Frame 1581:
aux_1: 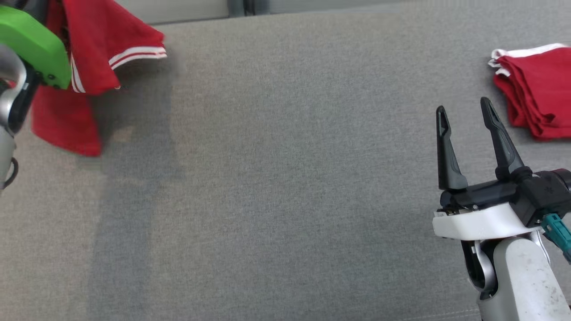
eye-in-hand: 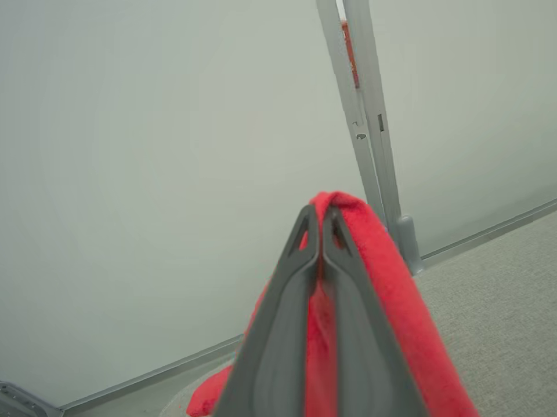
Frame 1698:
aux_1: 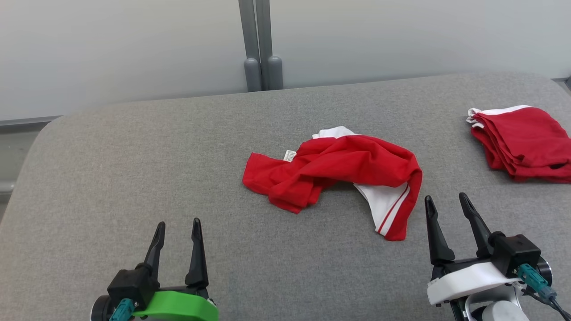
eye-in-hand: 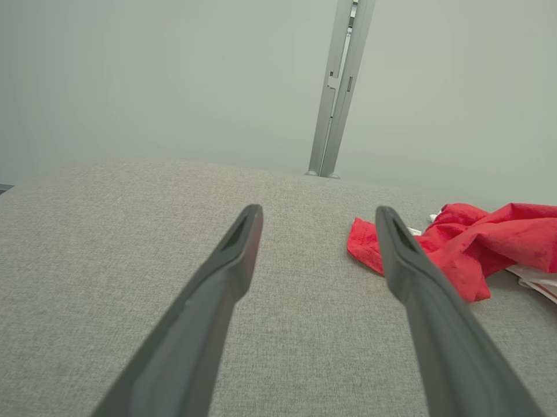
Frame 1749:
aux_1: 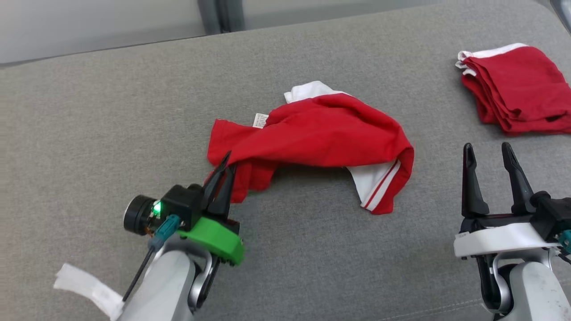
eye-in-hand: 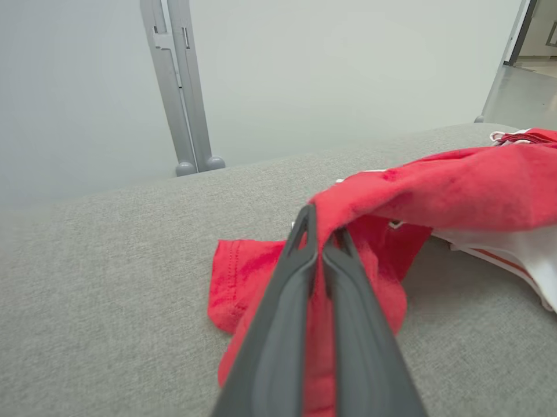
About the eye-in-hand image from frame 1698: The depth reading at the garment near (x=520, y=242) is 23 centimeters.
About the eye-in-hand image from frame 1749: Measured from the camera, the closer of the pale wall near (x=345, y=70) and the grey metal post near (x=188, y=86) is the grey metal post.
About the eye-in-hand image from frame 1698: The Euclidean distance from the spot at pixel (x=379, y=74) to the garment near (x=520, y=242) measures 55 centimeters.
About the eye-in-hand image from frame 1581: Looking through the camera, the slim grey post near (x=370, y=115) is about 49 centimeters away.
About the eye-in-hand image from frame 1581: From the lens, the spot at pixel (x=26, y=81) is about 42 centimeters away.
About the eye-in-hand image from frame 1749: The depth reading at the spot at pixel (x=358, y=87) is 69 centimeters.
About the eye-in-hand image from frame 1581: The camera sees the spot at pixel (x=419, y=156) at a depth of 54 centimeters.
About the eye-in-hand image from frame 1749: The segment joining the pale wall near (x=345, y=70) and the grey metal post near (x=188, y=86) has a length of 36 centimeters.
